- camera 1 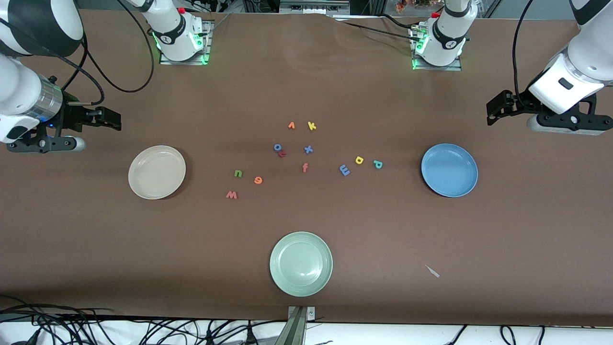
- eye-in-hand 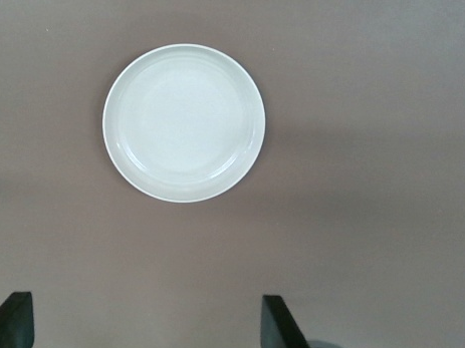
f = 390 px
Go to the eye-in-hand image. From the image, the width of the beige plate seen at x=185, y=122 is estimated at 199 mm.
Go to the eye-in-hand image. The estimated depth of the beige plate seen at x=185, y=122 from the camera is 495 mm.
